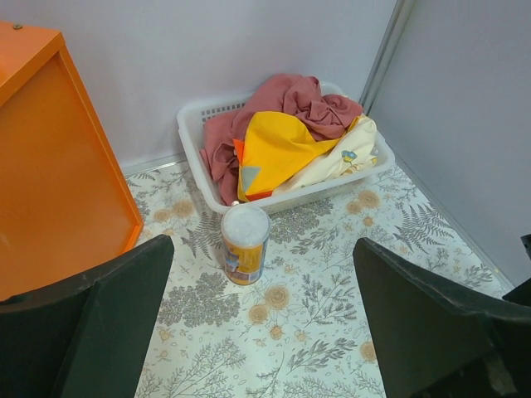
Question: How far is the can at pixel <246, 224> laterally from where the fingertips are? Use centimeters.
Answer: 2.4 left

Question: how far do the fingers have to go forward to get to the can at pixel <246, 224>
Use centimeters. Just the number.
Answer: 17.2

